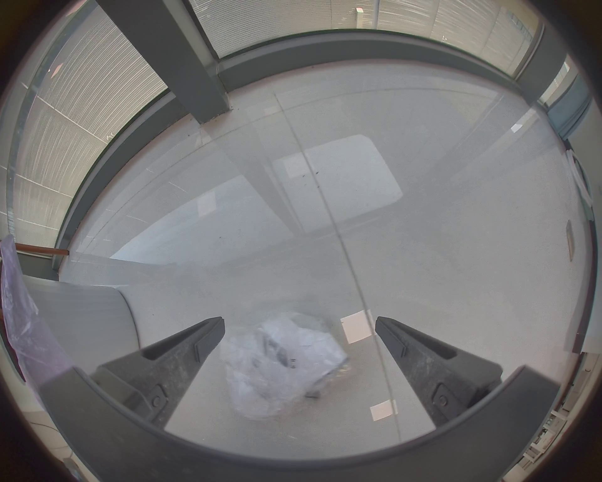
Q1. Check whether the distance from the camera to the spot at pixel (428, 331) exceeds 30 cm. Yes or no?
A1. no

